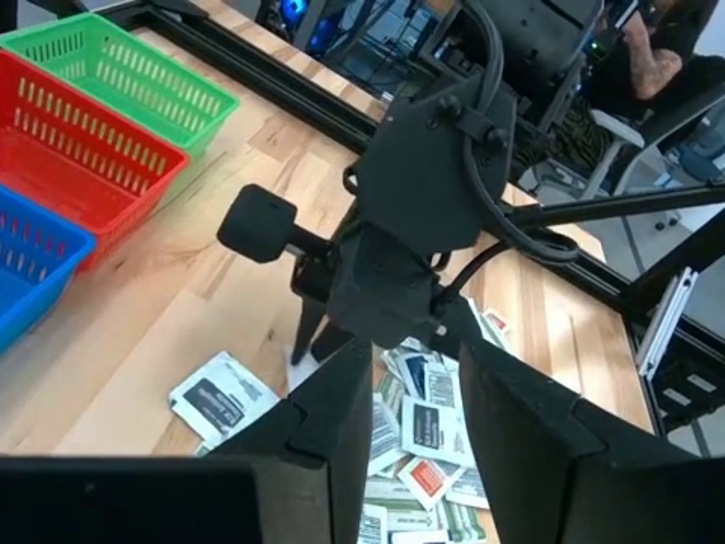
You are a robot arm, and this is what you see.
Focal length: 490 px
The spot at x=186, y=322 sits 34.5 cm from the camera.
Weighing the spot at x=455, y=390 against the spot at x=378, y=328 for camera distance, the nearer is the spot at x=378, y=328.
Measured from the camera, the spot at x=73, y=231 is 28.3 cm away.
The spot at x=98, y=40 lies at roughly 45.0 cm from the camera.
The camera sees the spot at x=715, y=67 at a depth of 191.1 cm.
